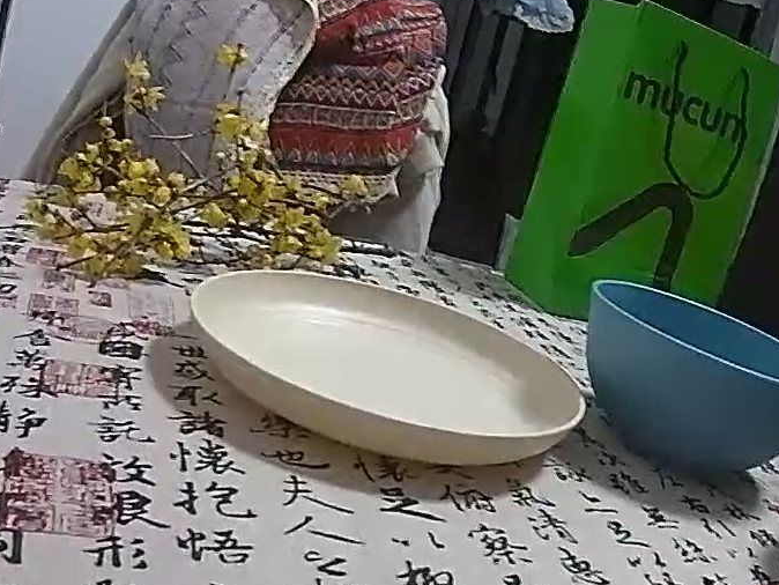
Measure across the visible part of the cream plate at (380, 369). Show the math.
True span ~ 19.9 cm
Edge pixels: (192, 312), (570, 429)
Apparent span = sqrt((570 - 192)**2 + (429 - 312)**2) = 396 px
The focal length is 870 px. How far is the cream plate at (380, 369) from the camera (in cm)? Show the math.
Depth = focal length * true span / apparent span = 870 * 19.9 / 396 = 43.7 cm
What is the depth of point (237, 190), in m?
0.569
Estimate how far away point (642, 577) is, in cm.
33.6
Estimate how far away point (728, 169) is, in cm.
69.0
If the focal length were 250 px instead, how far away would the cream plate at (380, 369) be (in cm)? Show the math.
Depth = focal length * true span / apparent span = 250 * 19.9 / 396 = 12.6 cm
